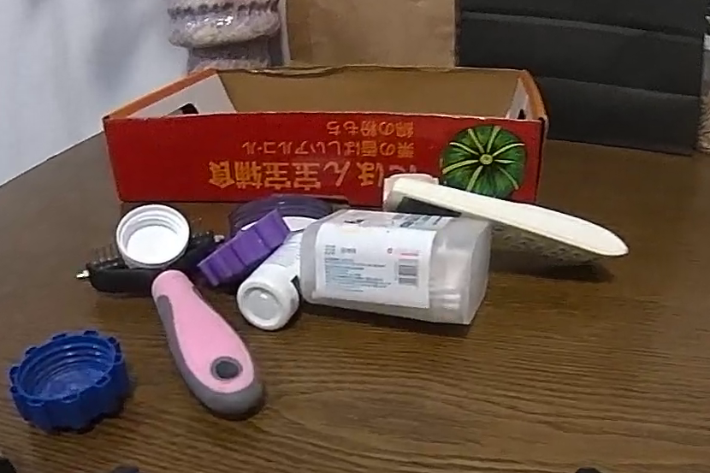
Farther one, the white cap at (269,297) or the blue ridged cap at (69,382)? The white cap.
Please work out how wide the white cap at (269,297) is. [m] 0.029 m.
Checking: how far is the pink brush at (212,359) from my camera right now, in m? 0.257 m.
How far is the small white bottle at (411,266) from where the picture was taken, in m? 0.281 m.
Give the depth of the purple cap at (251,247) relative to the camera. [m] 0.322 m.
